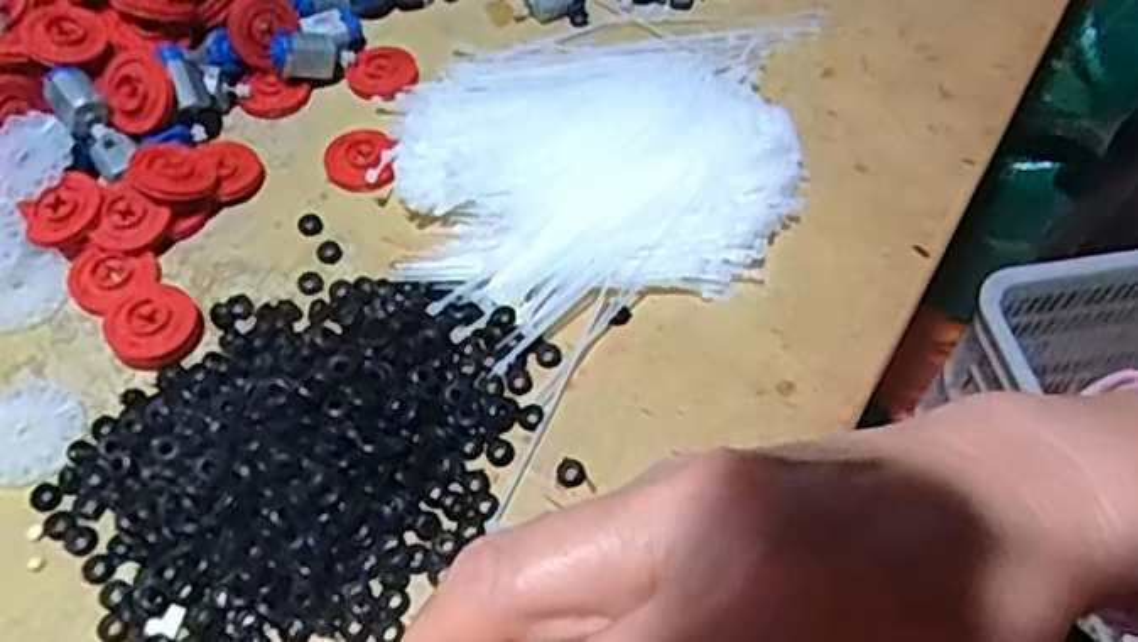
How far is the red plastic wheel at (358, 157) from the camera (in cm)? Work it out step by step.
Opposite edges: (324, 168), (392, 168)
Real size ≈ 3.0 cm
Apparent size = 392 - 324 = 68 px
Focal length ≈ 970 px
Depth = focal length · real size / apparent size = 970 · 3.0 / 68 = 42.8 cm
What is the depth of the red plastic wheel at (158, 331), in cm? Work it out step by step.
Opposite edges: (101, 327), (204, 327)
Real size ≈ 3.8 cm
Apparent size = 204 - 101 = 103 px
Depth = focal length · real size / apparent size = 970 · 3.8 / 103 = 35.8 cm
